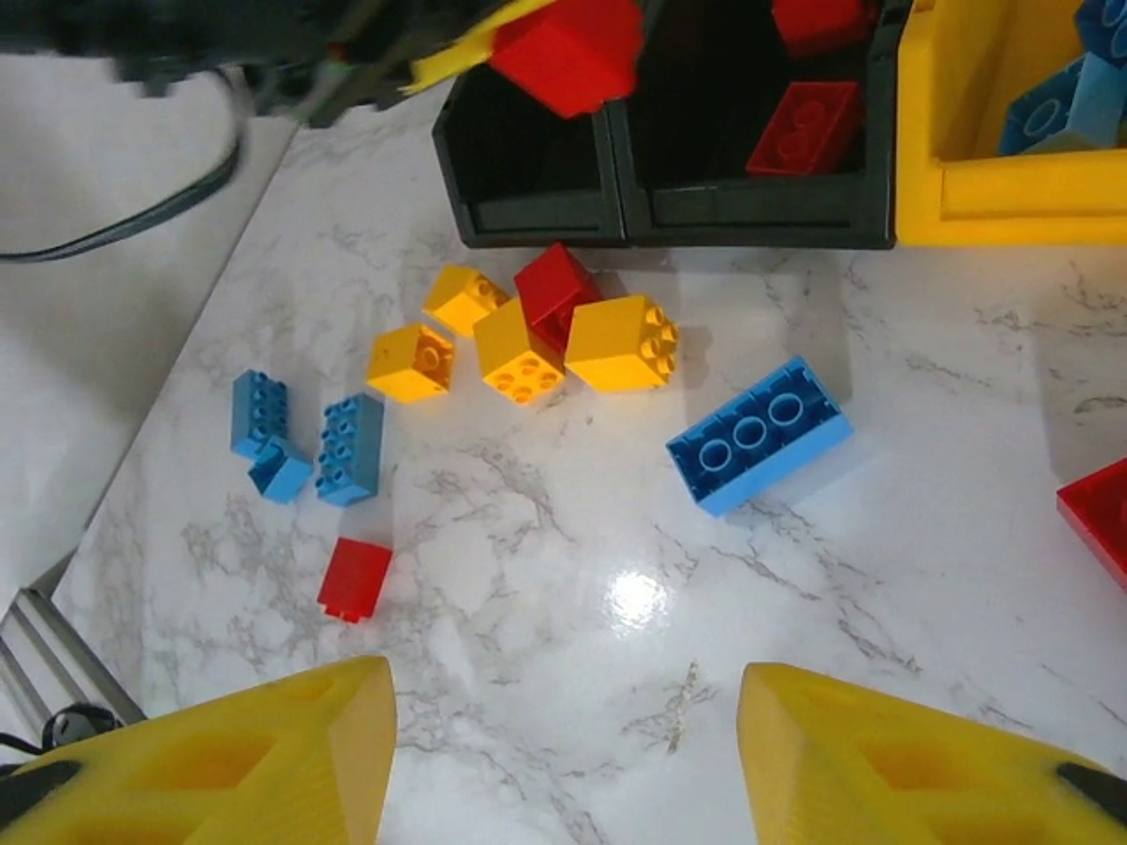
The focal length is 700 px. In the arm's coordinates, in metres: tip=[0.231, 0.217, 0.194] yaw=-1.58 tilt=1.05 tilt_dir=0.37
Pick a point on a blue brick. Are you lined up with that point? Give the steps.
Blue brick: at (780, 423)
Going straight down, the gripper lands at: (870, 763)
Gap right in the image ≈ -0.003 m
Gap up in the image ≈ 0.115 m
Image right, in the arm's axes = (cos(yaw), sin(yaw)) = (cos(-1.58), sin(-1.58)) = (-0.009, -1.000)
Image up, in the arm's axes = (-sin(yaw), cos(yaw)) = (1.000, -0.009)
Move = gap right × image right + gap up × image up = -0.003 × (-0.009, -1.000) + 0.115 × (1.000, -0.009) = (0.115, 0.002) m
New position = tip + move = (0.231, 0.217) + (0.115, 0.002) = (0.346, 0.219) m
Distance to move = √(0.115² + 0.002²) = 0.115 m
Lined up (within 0.02 m)? 0.115 ≥ 0.02, so no
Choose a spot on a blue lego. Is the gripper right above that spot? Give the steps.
Blue lego: at (349, 439)
Going straight down, the gripper lands at: (870, 763)
Gap right in the image ≈ -0.256 m
Gap up in the image ≈ 0.182 m
Image right, in the arm's axes = (cos(yaw), sin(yaw)) = (cos(-1.58), sin(-1.58)) = (-0.009, -1.000)
Image up, in the arm's axes = (-sin(yaw), cos(yaw)) = (1.000, -0.009)
Move = gap right × image right + gap up × image up = -0.256 × (-0.009, -1.000) + 0.182 × (1.000, -0.009) = (0.184, 0.254) m
New position = tip + move = (0.231, 0.217) + (0.184, 0.254) = (0.415, 0.471) m
Distance to move = √(0.184² + 0.254²) = 0.314 m
Lined up (within 0.02 m)? 0.314 ≥ 0.02, so no
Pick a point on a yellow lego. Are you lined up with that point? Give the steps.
Yellow lego: at (624, 338)
Going straight down, the gripper lands at: (870, 763)
Gap right in the image ≈ -0.062 m
Gap up in the image ≈ 0.170 m
Image right, in the arm's axes = (cos(yaw), sin(yaw)) = (cos(-1.58), sin(-1.58)) = (-0.009, -1.000)
Image up, in the arm's axes = (-sin(yaw), cos(yaw)) = (1.000, -0.009)
Move = gap right × image right + gap up × image up = -0.062 × (-0.009, -1.000) + 0.170 × (1.000, -0.009) = (0.171, 0.060) m
New position = tip + move = (0.231, 0.217) + (0.171, 0.060) = (0.402, 0.277) m
Distance to move = √(0.171² + 0.060²) = 0.181 m
Lined up (within 0.02 m)? 0.181 ≥ 0.02, so no
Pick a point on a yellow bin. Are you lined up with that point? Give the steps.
Yellow bin: at (972, 53)
Going straight down, the gripper lands at: (870, 763)
Gap right in the image ≈ 0.094 m
Gap up in the image ≈ 0.231 m
Image right, in the arm's axes = (cos(yaw), sin(yaw)) = (cos(-1.58), sin(-1.58)) = (-0.009, -1.000)
Image up, in the arm's axes = (-sin(yaw), cos(yaw)) = (1.000, -0.009)
Move = gap right × image right + gap up × image up = 0.094 × (-0.009, -1.000) + 0.231 × (1.000, -0.009) = (0.230, -0.096) m
New position = tip + move = (0.231, 0.217) + (0.230, -0.096) = (0.461, 0.121) m
Distance to move = √(0.230² + (-0.096)²) = 0.249 m
Lined up (within 0.02 m)? 0.249 ≥ 0.02, so no
